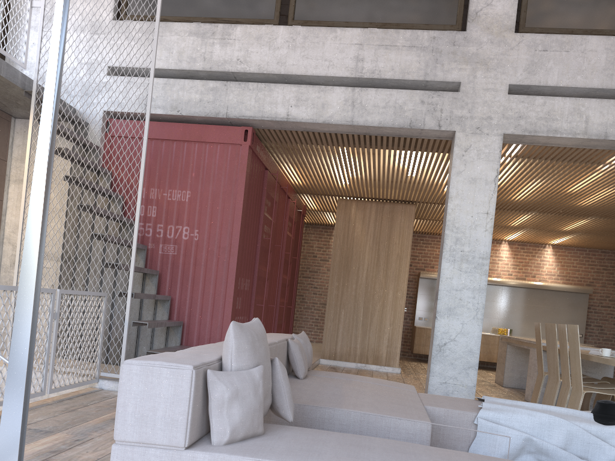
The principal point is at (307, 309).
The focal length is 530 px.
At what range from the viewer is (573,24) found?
5939 millimetres

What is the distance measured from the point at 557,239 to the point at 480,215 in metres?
7.65

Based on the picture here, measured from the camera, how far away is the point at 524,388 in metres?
9.42

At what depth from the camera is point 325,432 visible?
2.73 m

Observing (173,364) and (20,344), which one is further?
(20,344)

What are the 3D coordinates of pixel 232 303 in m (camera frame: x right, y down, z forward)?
(-0.92, -0.08, 6.46)

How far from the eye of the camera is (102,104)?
6.60 meters

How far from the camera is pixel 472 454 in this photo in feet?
8.66

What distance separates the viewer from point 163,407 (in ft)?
7.31

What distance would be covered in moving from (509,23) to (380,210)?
437 centimetres

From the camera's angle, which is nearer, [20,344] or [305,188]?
[20,344]

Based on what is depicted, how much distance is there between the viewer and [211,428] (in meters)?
2.33

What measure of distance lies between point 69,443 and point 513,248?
40.4 feet

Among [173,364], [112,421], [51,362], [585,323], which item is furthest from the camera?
[585,323]

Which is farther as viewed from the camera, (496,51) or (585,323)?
(585,323)

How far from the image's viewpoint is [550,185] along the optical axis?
7886 millimetres

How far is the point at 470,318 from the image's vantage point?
5970mm

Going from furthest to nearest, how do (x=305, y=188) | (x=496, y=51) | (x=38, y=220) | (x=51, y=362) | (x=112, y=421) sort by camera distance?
(x=305, y=188) > (x=496, y=51) > (x=51, y=362) > (x=112, y=421) > (x=38, y=220)

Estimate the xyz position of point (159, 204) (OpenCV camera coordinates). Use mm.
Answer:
(-1858, -1316, 6611)

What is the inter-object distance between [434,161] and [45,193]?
19.1ft

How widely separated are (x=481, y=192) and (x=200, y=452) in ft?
15.9

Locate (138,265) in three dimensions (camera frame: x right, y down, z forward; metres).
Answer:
(-2.10, -0.55, 6.53)

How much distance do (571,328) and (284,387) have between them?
3885 mm
